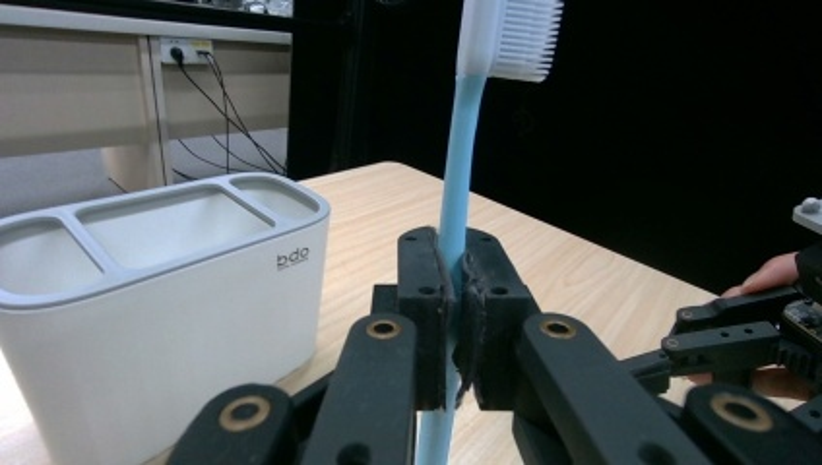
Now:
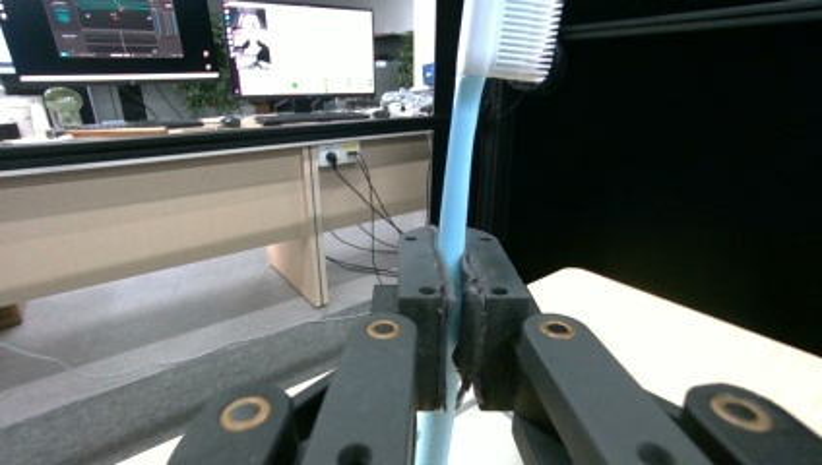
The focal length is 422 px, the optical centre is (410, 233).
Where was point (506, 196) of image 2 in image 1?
[365, 115]
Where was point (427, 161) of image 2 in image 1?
[287, 76]
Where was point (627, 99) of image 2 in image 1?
hidden
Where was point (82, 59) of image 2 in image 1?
out of view
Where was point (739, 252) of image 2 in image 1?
[547, 174]
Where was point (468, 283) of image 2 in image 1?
on the gripper
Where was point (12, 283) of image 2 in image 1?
out of view
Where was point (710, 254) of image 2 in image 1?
[527, 175]
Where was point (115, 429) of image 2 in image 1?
out of view
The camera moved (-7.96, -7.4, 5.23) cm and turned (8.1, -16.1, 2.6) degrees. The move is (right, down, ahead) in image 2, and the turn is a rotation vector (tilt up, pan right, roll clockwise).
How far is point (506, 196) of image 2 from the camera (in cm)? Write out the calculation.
Same point in image 1: (365, 115)
Lens distortion: small
Corrected for the turn = (365, 115) rotated by (-8.1, 16.1, -2.6) degrees = (480, 176)
Shift in x = 480 − 506 = -26 px
Pixels from centre = 480 − 410 = 70 px
Depth = (focal length × move right − pixels from centre × move ahead) ÷ shift = (422 × (-7.96) − 70 × 5.23) ÷ (-26) = (-3359.12 − 366.1) ÷ (-26) = -3725.22 ÷ (-26) = 143.3 cm
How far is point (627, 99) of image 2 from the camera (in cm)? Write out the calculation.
Same point in image 1: hidden, so can't triangulate
Depth ≈ 107.1 cm
